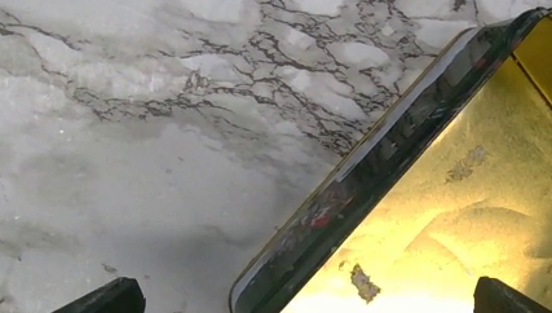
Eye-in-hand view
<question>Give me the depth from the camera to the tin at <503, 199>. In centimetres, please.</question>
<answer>25.5</answer>
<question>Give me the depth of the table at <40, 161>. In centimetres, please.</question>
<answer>21.8</answer>
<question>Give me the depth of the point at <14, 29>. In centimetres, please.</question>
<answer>21.4</answer>
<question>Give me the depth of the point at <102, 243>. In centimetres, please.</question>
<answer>22.4</answer>
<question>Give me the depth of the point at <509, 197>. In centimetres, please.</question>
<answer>25.6</answer>
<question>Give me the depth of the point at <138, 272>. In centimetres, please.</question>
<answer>22.7</answer>
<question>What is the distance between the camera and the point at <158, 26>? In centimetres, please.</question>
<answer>22.4</answer>
